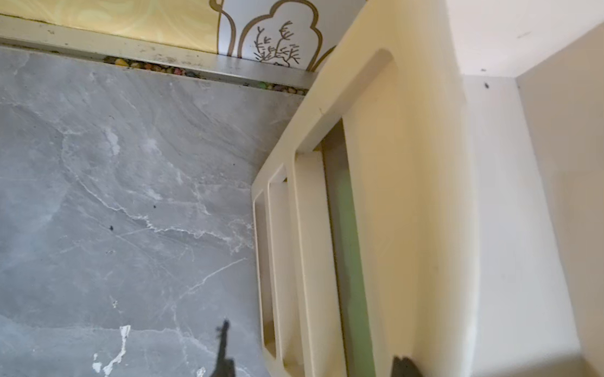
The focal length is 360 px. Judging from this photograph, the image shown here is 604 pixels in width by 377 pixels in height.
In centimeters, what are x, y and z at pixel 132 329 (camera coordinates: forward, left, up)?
(30.5, 13.8, -10.7)

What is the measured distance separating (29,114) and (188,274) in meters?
0.185

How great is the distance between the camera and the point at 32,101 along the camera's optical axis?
12.39 inches

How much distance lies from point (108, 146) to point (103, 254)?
8.8 cm

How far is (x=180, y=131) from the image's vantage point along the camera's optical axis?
1.130ft

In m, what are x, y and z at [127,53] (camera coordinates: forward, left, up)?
(0.350, 0.167, 0.122)

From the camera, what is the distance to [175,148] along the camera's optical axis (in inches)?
13.39

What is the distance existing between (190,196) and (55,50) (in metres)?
0.173

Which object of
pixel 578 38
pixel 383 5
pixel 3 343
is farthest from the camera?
pixel 3 343

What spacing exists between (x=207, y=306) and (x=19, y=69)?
0.251 metres

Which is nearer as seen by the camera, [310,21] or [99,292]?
[99,292]

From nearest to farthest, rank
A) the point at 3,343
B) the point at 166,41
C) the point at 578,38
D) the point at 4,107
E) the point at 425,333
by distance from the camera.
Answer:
the point at 425,333 < the point at 578,38 < the point at 3,343 < the point at 4,107 < the point at 166,41

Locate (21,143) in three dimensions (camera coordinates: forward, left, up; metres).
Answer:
(0.307, 0.232, 0.036)

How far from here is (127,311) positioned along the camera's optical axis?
1.005 feet

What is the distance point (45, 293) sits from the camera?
293 mm

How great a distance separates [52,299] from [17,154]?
0.115m

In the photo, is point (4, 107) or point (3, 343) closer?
point (3, 343)

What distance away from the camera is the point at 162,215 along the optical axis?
327mm

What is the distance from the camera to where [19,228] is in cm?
29.6

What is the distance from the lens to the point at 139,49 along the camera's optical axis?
356mm

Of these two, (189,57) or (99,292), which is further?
(189,57)

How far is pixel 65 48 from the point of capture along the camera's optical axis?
0.334m

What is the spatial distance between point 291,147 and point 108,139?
0.677ft
